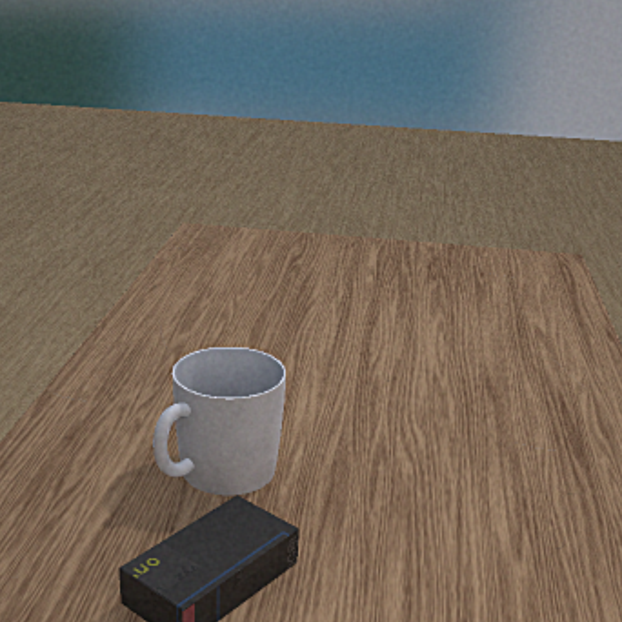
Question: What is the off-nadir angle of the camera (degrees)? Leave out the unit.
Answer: 67

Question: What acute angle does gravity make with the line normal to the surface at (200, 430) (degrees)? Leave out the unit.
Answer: 87

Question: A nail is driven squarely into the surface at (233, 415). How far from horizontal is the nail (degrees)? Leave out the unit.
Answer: 1

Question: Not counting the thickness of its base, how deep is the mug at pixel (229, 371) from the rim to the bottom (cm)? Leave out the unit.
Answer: 8

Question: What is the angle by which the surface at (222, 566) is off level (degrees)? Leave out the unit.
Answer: 1

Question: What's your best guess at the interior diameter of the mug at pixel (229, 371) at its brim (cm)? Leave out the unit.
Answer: 8

